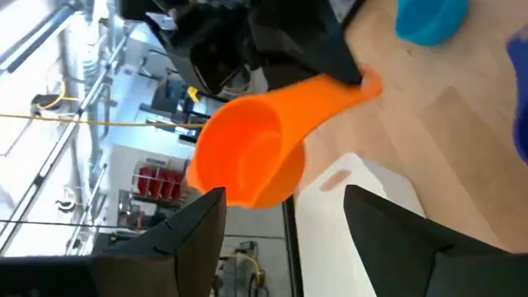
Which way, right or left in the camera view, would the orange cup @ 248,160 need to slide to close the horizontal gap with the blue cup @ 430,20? Right
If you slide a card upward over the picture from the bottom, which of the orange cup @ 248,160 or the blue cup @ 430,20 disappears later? The blue cup
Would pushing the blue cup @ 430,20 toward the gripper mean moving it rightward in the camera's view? No
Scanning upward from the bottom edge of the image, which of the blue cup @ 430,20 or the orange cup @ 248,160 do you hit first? The orange cup
